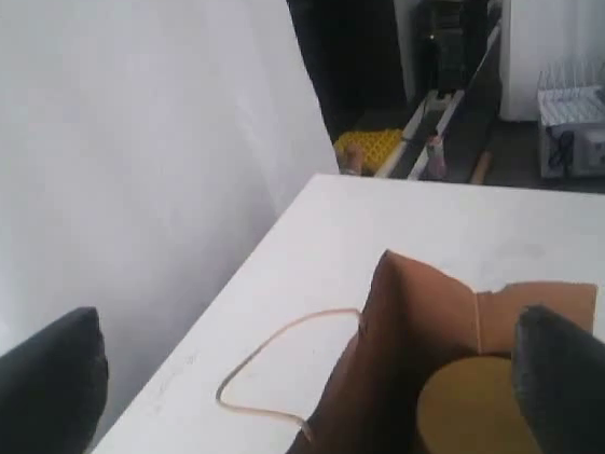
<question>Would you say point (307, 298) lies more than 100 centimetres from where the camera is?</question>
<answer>No.</answer>
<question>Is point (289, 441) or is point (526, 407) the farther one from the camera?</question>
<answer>Point (289, 441).</answer>
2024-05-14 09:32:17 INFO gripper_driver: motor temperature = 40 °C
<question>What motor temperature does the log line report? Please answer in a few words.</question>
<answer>40 °C</answer>
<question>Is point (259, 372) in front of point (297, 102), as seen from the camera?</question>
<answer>Yes.</answer>
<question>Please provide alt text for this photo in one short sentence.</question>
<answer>A brown paper bag holding a round tan item stands on a white surface between two dark gripper fingers.</answer>
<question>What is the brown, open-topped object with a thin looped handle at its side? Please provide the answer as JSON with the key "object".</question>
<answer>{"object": "paper bag"}</answer>
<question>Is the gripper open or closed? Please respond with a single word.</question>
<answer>Open</answer>
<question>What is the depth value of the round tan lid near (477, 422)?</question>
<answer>Around 31.6 centimetres.</answer>
